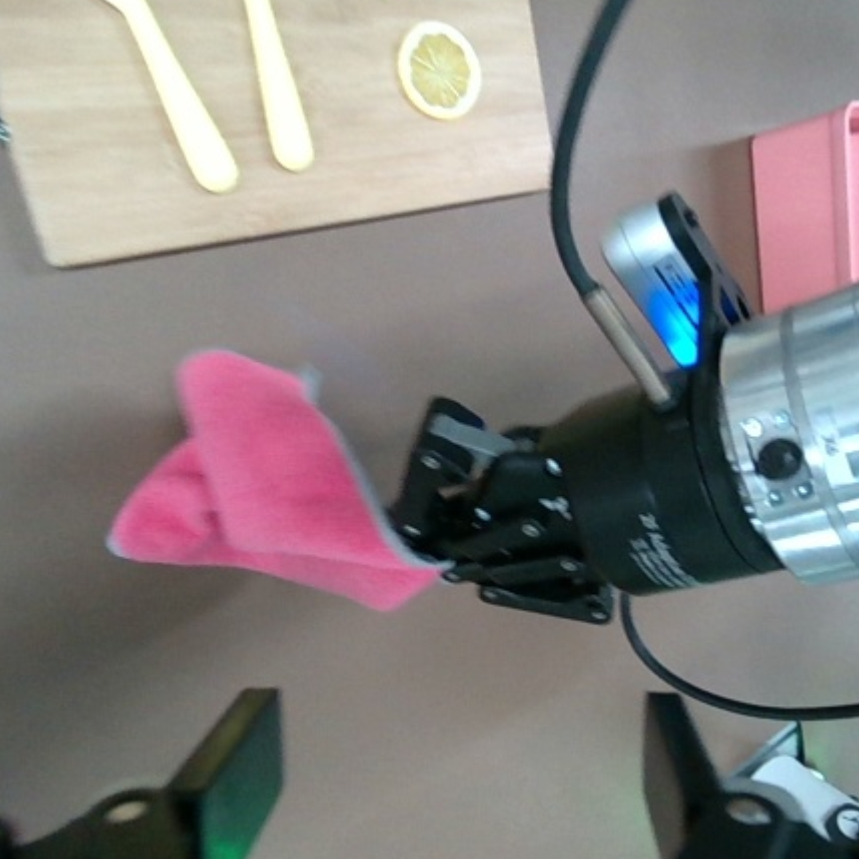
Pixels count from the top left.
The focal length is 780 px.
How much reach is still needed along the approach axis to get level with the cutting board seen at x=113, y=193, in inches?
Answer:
10.1 inches forward.
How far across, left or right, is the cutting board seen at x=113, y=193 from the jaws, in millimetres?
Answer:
Maybe 201 millimetres left.
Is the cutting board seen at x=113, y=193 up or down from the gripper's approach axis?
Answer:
It's up in the gripper's frame.
